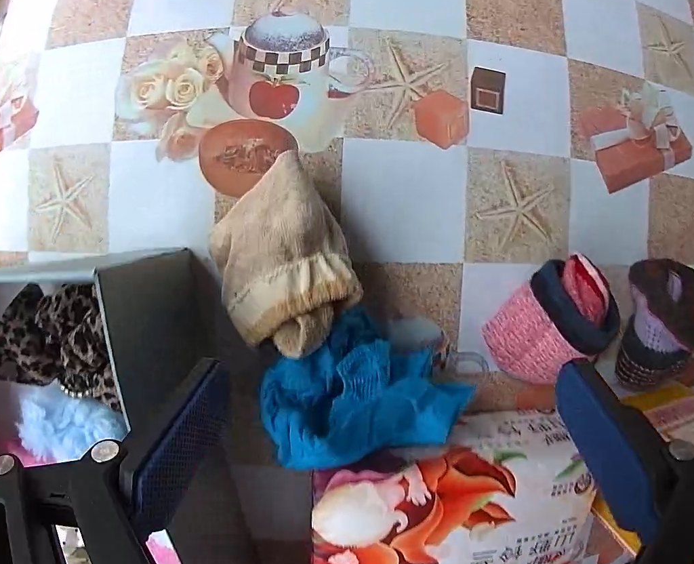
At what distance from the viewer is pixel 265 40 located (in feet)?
0.63

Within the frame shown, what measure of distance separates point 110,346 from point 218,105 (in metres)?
0.14

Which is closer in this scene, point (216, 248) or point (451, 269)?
point (216, 248)

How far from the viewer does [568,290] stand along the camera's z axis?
185 mm

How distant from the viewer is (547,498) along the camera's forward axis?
0.17 metres

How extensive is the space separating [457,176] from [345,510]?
0.17m

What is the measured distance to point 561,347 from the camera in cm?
18.7

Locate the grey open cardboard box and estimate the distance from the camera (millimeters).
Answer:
(146, 307), 148 millimeters

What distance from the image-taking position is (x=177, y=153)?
0.20 metres

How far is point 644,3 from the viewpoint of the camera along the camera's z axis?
187 mm

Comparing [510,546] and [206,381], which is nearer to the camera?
[206,381]

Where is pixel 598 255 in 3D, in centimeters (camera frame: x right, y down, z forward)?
(15.0, -1.4, 21.8)

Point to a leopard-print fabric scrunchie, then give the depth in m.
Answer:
(54, 338), 0.178 m

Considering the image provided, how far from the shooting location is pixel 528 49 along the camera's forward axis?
0.20 m

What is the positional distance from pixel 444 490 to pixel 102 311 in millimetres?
154

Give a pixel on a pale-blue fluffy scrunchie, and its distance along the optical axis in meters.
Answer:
[64,423], 0.188 meters

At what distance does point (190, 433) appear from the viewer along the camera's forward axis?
0.09 meters

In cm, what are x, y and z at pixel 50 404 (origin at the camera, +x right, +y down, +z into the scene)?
(-17.2, 7.3, 18.8)

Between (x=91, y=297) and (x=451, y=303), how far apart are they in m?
0.19

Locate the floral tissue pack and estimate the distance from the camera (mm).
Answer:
(438,511), 168 mm

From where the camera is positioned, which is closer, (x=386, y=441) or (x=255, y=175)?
(x=386, y=441)
